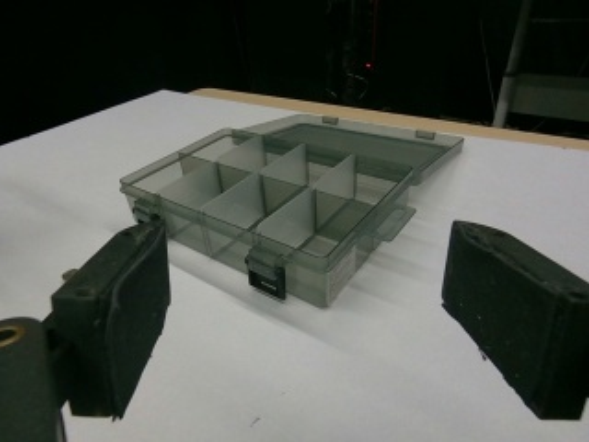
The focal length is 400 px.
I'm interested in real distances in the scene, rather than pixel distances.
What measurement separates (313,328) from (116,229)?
19.7 cm

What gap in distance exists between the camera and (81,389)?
62mm

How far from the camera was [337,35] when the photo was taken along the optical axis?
1722 mm

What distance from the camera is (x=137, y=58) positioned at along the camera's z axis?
42.81 inches

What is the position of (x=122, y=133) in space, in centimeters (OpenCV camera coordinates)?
(-23.3, -11.8, 52.7)

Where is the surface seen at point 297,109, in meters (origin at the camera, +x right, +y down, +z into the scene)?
(0.003, -0.168, 0.603)

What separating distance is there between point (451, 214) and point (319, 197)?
114 millimetres

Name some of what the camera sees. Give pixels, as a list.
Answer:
- box (288,196)

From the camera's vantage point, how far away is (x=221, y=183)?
1.125ft

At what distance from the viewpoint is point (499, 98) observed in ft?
4.992

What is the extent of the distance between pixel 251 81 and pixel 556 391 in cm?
198.5

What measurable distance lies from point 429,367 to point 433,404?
21 mm

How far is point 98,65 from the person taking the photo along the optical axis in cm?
98.2

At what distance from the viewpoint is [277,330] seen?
233 mm

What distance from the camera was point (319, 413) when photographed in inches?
7.46

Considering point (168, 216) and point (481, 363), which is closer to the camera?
point (481, 363)

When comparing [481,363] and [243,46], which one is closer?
[481,363]

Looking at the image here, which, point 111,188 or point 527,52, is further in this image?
point 527,52
